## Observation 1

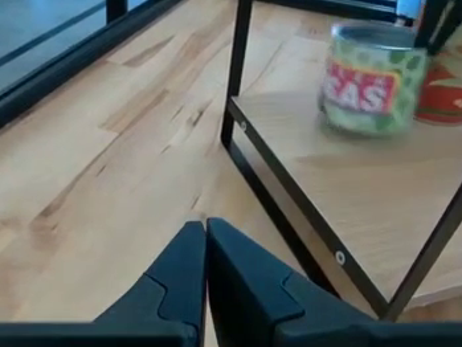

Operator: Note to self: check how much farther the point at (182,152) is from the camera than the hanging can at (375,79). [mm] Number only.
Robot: 70
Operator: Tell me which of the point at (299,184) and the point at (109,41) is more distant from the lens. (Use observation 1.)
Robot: point at (109,41)
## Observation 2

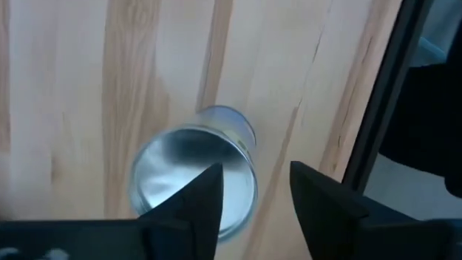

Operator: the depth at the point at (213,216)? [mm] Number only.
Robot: 82
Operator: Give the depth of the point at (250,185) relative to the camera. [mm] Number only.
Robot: 116
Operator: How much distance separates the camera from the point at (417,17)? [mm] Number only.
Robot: 174
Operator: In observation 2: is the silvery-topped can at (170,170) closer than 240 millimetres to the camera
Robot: yes
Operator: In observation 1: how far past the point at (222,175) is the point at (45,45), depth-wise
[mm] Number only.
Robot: 1871
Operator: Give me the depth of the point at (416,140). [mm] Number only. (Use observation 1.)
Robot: 333
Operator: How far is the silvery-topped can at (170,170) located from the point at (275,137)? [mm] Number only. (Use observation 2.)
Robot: 114
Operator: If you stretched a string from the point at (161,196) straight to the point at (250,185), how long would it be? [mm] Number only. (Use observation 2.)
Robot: 45
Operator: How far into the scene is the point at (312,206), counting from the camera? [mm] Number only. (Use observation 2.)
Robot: 83
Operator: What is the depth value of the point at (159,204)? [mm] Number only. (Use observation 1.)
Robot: 309
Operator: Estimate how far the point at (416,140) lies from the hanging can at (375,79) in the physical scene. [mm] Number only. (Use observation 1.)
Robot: 72
